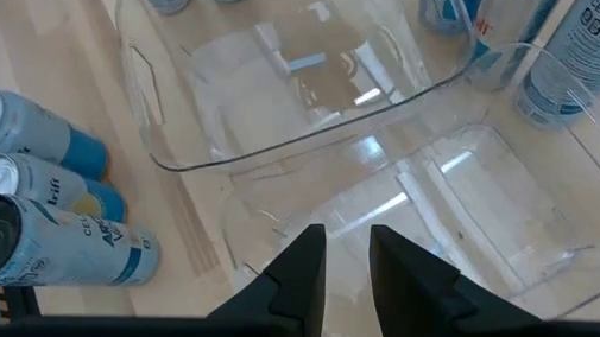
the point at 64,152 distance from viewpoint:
35.9 centimetres
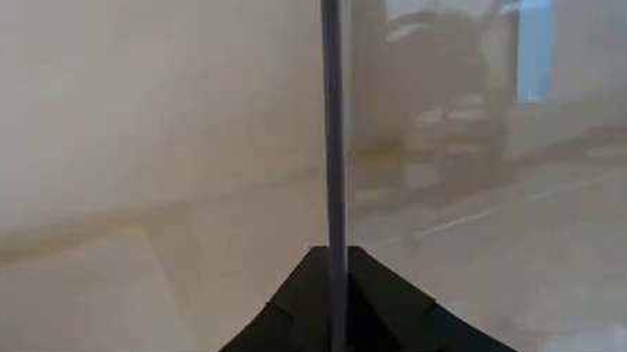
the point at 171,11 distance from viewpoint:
13.1 centimetres
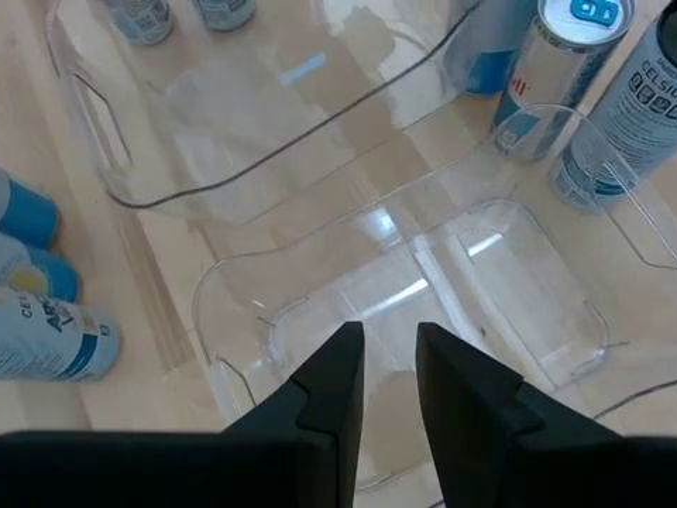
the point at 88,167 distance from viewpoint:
41.5 centimetres
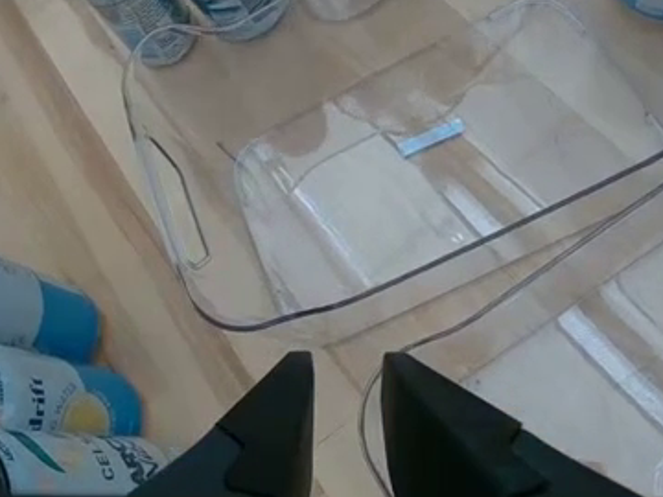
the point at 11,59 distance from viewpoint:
47.5 centimetres
